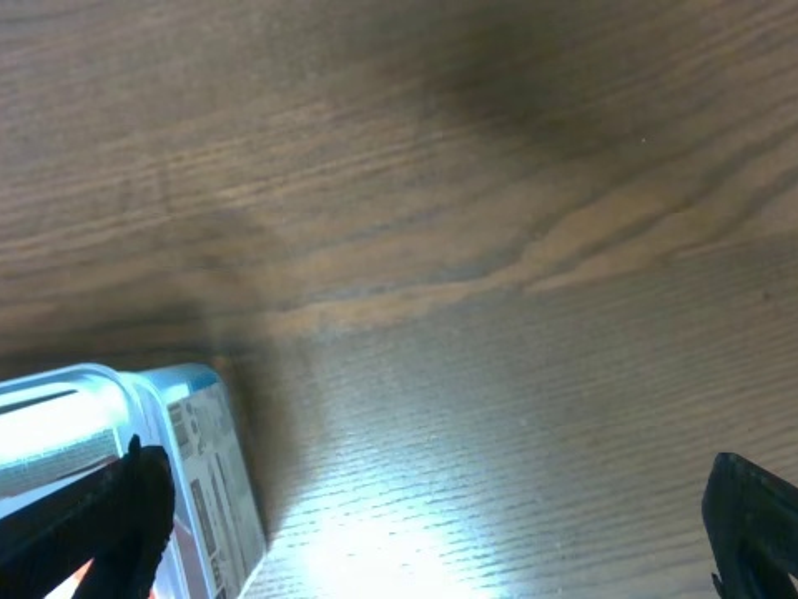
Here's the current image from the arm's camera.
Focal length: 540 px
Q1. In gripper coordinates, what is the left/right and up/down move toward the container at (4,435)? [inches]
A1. left by 7.0, then down by 2.8

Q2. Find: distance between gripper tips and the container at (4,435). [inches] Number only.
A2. 8.5

